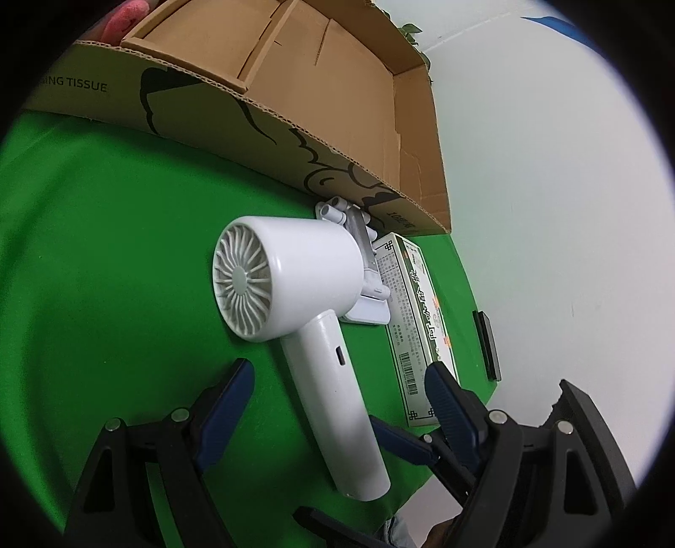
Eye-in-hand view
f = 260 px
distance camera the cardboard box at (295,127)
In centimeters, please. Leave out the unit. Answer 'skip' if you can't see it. 12.1
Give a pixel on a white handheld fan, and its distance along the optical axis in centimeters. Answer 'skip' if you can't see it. (287,274), 9.9cm
